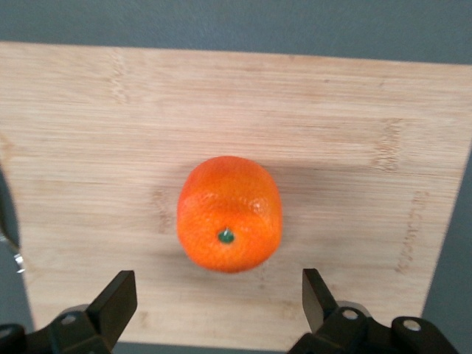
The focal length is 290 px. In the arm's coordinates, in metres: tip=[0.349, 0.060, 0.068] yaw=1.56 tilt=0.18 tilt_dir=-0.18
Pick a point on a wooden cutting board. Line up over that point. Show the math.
Wooden cutting board: pixel (361, 141)
Where the gripper would land: (226, 242)
Offset right in the picture: about 0.093 m
Offset up in the picture: about 0.076 m
Picture right, in the arm's axes = (cos(yaw), sin(yaw)) = (cos(1.56), sin(1.56)) = (0.011, 1.000)
Picture up, in the arm's axes = (-sin(yaw), cos(yaw)) = (-1.000, 0.011)
Move = offset right * picture right + offset up * picture up = 0.093 * (0.011, 1.000) + 0.076 * (-1.000, 0.011) = (-0.075, 0.094) m
Goal = tip + move = (0.349, 0.060) + (-0.075, 0.094) = (0.274, 0.154) m
Distance to move = sqrt((-0.075)^2 + 0.094^2) = 0.120 m
Lined up to begin with (within 0.02 m)? 0.120 >= 0.02, so no
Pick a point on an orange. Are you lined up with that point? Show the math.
Orange: pixel (230, 204)
Where the gripper would land: (226, 242)
Offset right in the picture: about 0.007 m
Offset up in the picture: about 0.051 m
Picture right, in the arm's axes = (cos(yaw), sin(yaw)) = (cos(1.56), sin(1.56)) = (0.011, 1.000)
Picture up, in the arm's axes = (-sin(yaw), cos(yaw)) = (-1.000, 0.011)
Move = offset right * picture right + offset up * picture up = 0.007 * (0.011, 1.000) + 0.051 * (-1.000, 0.011) = (-0.051, 0.008) m
Goal = tip + move = (0.349, 0.060) + (-0.051, 0.008) = (0.298, 0.068) m
Distance to move = sqrt((-0.051)^2 + 0.008^2) = 0.052 m
Lined up (within 0.02 m)? 0.052 >= 0.02, so no
